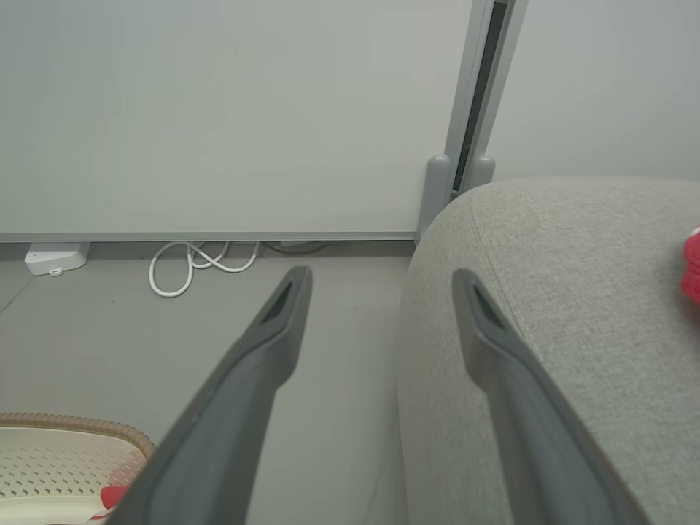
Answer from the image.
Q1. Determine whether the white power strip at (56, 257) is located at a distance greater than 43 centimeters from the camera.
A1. yes

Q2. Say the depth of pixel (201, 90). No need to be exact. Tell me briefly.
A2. The camera sees pixel (201, 90) at a depth of 52 centimeters.

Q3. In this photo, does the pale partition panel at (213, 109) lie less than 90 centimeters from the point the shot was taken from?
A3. yes

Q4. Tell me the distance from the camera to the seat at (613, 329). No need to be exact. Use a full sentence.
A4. Seen from the camera, the seat at (613, 329) lies at a depth of 17 centimeters.

